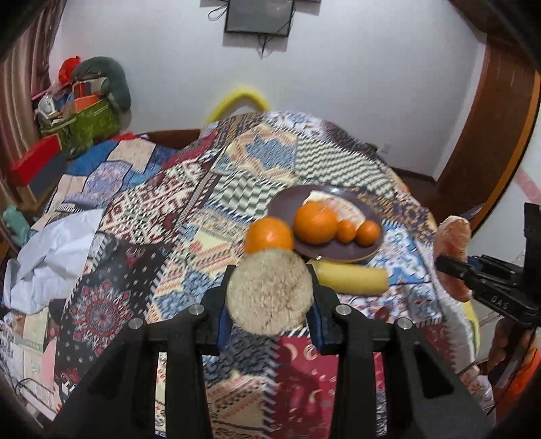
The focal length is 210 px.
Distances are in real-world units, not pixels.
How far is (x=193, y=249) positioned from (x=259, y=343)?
13.6 cm

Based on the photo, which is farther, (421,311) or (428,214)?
(428,214)

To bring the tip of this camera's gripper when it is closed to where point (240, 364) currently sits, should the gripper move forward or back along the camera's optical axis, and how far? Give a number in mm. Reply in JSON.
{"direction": "forward", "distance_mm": 29}

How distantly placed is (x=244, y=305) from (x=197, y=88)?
1.508 metres

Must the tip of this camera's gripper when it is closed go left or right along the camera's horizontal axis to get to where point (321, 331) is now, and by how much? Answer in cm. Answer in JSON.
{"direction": "right", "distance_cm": 1.9}

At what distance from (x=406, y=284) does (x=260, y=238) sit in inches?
8.96

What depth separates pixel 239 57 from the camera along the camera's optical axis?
1046 millimetres

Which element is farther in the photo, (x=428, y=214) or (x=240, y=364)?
(x=428, y=214)

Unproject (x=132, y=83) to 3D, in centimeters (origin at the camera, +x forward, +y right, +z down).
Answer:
(101.5, -100.4, -97.4)

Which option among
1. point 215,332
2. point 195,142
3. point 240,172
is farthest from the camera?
point 195,142

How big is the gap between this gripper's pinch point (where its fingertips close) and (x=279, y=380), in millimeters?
120

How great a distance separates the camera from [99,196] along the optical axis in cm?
52.1

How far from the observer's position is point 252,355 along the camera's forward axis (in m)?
0.170

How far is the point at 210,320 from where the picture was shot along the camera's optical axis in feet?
0.244

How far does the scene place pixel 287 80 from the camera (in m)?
1.192

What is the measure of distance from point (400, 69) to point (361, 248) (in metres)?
1.676

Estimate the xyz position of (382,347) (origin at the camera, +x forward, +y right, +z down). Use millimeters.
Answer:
(62, 44, 51)

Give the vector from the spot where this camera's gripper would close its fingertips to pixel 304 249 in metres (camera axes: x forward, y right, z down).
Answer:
(0.140, 0.044, 0.007)

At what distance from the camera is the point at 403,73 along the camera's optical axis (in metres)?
1.084

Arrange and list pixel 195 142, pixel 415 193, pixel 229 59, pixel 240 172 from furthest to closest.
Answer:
pixel 415 193 → pixel 229 59 → pixel 195 142 → pixel 240 172

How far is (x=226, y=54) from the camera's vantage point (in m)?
1.019

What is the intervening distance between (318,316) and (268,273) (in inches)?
1.10

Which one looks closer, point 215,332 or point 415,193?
point 215,332

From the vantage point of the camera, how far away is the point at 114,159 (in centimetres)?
66.4

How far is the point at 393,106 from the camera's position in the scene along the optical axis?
4.324 feet

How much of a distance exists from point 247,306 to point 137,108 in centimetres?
171.1

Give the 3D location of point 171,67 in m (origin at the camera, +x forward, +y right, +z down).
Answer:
(1.016, -0.677, -1.020)
